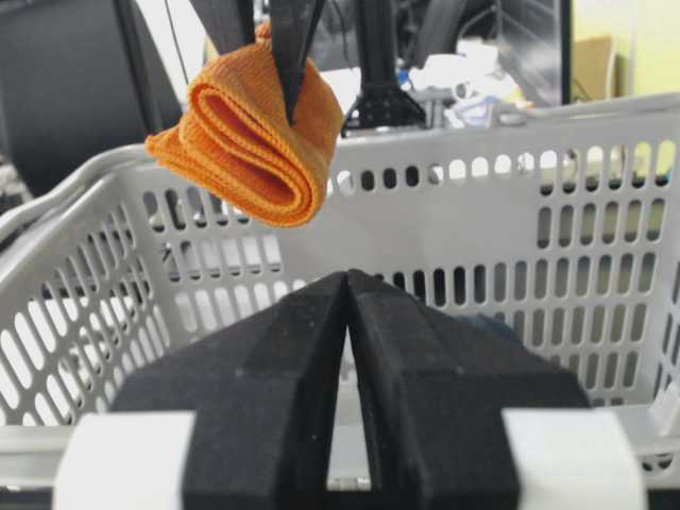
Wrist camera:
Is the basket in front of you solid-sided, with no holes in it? No, it has many slots.
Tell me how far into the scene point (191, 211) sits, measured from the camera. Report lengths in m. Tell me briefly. Looking through the camera, point (191, 211) is about 0.45 m away.
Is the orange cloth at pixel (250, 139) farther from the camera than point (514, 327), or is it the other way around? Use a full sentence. Between point (514, 327) and the orange cloth at pixel (250, 139), the one that lies farther from the camera is point (514, 327).
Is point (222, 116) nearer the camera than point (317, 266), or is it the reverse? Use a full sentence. For point (222, 116) versus point (317, 266), closer to the camera is point (222, 116).
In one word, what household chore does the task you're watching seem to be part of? Laundry
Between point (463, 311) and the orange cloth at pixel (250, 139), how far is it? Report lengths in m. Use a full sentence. The distance separating the orange cloth at pixel (250, 139) and point (463, 311) is roughly 0.31 m.
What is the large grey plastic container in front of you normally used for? It is normally used for holding and carrying things such as laundry.
